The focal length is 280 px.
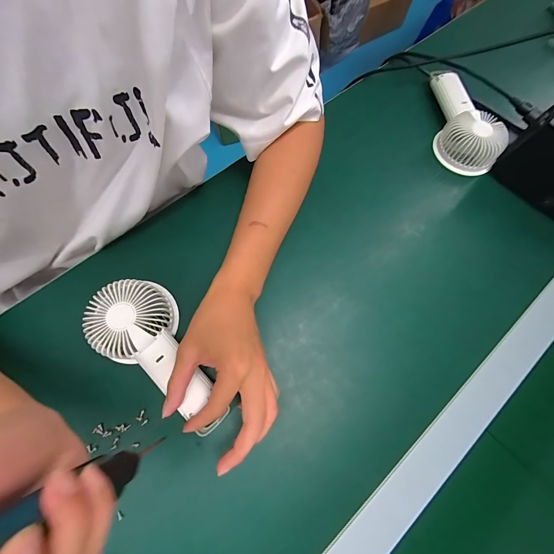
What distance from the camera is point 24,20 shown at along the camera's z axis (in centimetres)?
16.3

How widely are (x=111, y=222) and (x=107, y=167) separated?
0.062 meters

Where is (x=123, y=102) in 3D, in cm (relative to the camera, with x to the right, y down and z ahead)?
(-12.8, -14.5, 23.5)

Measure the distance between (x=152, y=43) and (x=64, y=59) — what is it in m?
0.059

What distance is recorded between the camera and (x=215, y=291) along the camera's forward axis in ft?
0.911

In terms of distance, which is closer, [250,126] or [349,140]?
[250,126]

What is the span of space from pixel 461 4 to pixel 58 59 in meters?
1.261

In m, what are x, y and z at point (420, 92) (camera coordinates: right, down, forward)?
(0.227, -0.293, 0.447)

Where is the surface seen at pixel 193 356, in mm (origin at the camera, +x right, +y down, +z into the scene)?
(-76, 73, 256)

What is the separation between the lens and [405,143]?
423mm

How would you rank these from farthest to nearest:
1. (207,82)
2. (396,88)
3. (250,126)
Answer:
(396,88)
(250,126)
(207,82)

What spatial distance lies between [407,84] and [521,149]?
0.649 ft

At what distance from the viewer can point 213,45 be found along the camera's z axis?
0.252 m

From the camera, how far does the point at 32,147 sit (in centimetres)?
21.9

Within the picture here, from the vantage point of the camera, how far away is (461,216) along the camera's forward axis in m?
0.385

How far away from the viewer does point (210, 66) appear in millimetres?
263

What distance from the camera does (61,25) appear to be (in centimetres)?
17.6

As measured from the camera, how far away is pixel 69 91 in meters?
0.206

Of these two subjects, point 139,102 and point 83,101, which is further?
point 139,102

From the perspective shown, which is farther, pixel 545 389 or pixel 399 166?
pixel 545 389

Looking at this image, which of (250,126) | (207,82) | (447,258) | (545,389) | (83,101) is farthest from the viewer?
(545,389)

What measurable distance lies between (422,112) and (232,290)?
0.412 m

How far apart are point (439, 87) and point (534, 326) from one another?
14.82 inches
